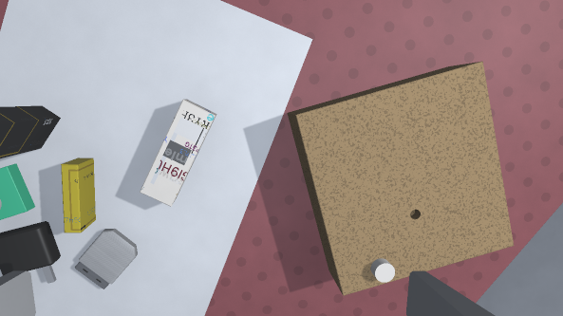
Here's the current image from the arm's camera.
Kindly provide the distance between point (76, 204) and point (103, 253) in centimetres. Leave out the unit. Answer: 5.8
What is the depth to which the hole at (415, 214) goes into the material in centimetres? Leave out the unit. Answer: 1.0
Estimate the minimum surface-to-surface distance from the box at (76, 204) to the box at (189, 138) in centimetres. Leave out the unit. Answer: 4.5
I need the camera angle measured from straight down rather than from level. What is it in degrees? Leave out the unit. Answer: 11
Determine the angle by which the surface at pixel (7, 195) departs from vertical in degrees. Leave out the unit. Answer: 90
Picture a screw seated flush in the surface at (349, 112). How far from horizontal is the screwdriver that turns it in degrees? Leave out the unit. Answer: 90
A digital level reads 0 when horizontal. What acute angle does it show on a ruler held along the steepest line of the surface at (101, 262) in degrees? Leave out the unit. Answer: 0
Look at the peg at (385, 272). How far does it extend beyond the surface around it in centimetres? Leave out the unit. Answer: 1.0
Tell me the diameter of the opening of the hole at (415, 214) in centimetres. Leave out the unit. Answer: 0.8
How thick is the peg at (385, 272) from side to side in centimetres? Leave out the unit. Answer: 1.6
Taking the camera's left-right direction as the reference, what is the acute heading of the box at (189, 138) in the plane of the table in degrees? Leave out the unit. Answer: 63
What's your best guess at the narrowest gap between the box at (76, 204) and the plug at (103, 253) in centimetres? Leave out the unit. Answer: 1.1
